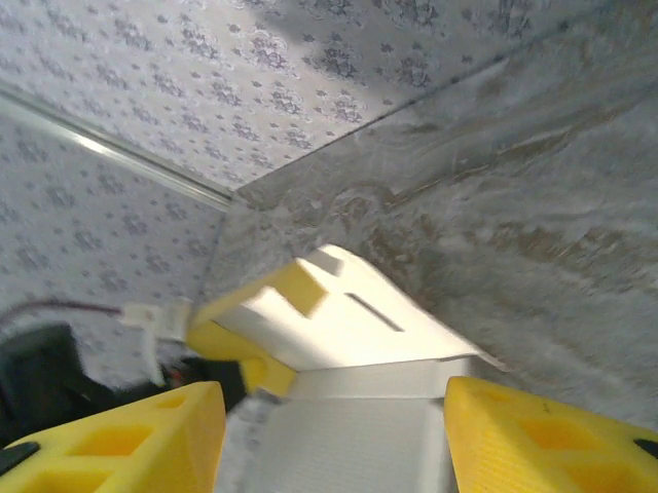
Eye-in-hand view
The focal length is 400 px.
What's the extra depth of point (134, 242) beyond point (574, 306)? Reply in plain English.

19.6 inches more distance.

Guess how far point (522, 288) is from the lens. Reply in plain English.

That's 12.1 inches.

What is the distance between the camera and point (156, 48)? Reply in plain English.

The camera is 19.9 inches from point (156, 48).

how much farther is point (419, 201) compared to point (626, 431)
Reply in plain English.

Close to 14.3 inches.

I need the actual distance from point (522, 288) to point (409, 231), not the on-screen one. Reply in plain English.

That's roughly 5.5 inches.

